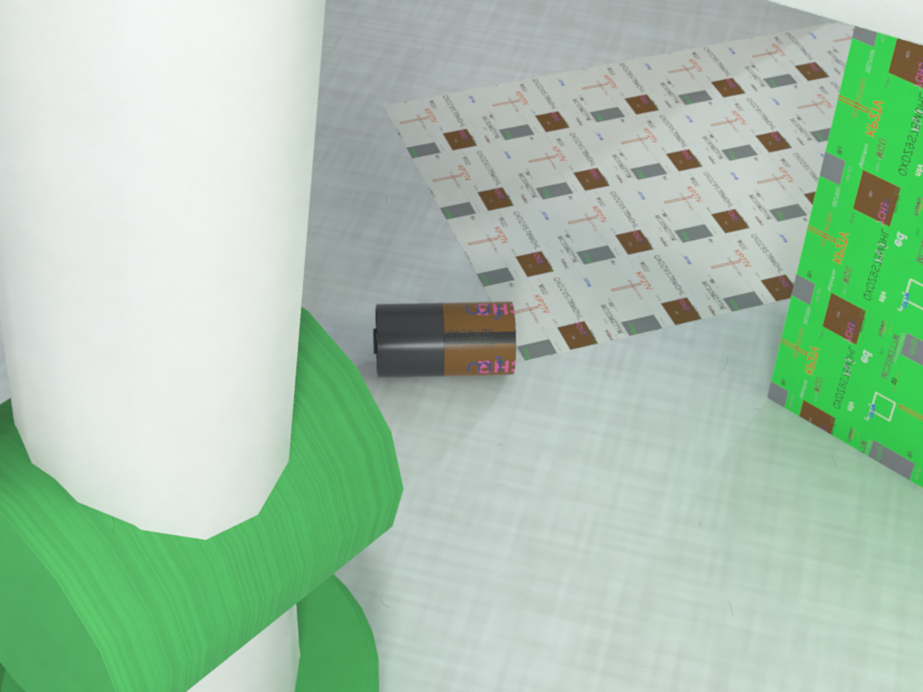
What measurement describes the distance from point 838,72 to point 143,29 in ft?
2.157

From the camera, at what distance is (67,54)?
11.88 inches

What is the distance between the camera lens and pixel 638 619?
60.6 cm

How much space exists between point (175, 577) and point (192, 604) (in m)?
0.011

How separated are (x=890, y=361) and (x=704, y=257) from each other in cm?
15.0

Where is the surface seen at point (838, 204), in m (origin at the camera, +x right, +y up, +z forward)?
(0.148, 0.056, 0.610)

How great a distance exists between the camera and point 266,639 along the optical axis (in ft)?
1.620

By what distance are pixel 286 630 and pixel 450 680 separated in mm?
99

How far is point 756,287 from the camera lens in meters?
0.749

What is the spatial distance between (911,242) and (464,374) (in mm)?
201

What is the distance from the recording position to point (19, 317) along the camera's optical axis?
0.375 meters

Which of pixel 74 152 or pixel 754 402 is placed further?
pixel 754 402

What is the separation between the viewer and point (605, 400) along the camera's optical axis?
27.22 inches

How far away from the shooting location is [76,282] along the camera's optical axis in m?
0.351

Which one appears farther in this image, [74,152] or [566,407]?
[566,407]

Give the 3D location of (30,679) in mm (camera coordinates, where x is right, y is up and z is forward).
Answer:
(-132, -102, 475)

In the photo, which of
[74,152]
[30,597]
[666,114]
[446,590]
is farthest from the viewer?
[666,114]

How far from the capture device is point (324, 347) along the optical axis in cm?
46.5

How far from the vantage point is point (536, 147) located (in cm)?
82.5

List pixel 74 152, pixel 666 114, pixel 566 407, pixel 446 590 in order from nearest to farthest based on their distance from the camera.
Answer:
pixel 74 152
pixel 446 590
pixel 566 407
pixel 666 114

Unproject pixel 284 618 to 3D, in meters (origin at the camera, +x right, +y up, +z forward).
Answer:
(-0.057, -0.088, 0.501)

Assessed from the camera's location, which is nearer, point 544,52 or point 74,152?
point 74,152

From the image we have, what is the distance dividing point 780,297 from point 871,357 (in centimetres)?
11.0
